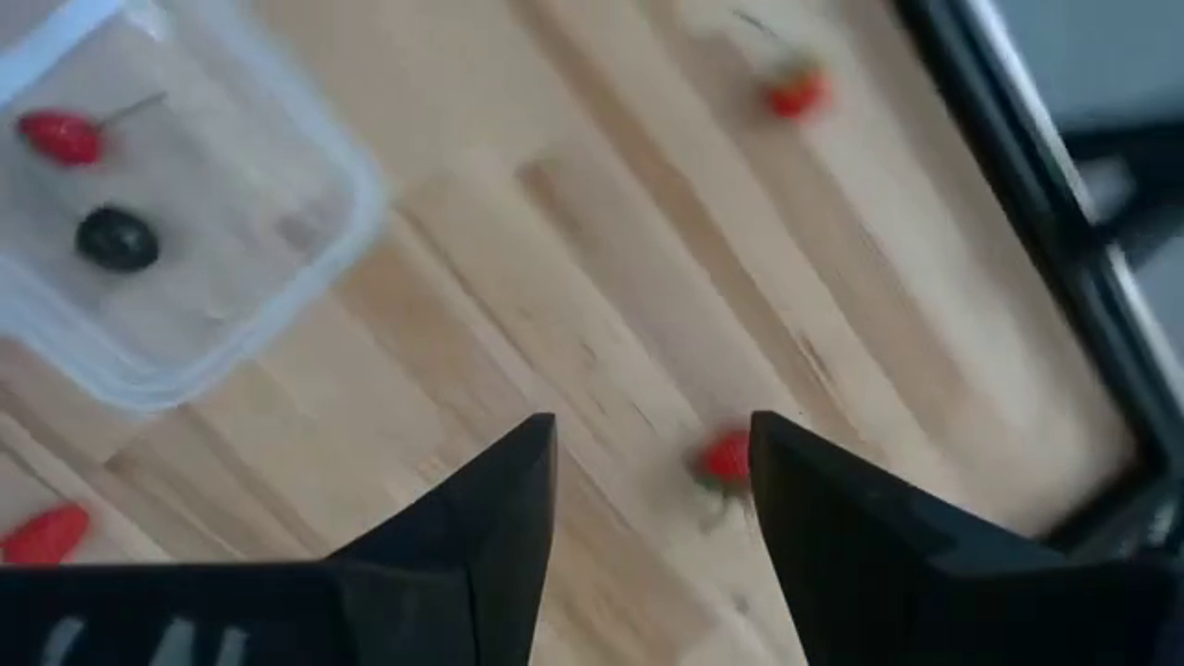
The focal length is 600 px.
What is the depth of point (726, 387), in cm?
29.6
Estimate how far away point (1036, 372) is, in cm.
32.6
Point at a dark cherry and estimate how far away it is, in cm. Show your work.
Pixel: (117, 241)
Edges: (106, 266), (132, 214)
Apparent size = sqrt((132 - 106)**2 + (266 - 214)**2) = 58 px
Actual size ~ 2.3 cm
Distance = focal length * actual size / apparent size = 600 * 2.3 / 58 = 23.8 cm
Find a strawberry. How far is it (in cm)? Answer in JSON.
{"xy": [43, 542], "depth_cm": 23.8}
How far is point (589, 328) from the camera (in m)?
0.280
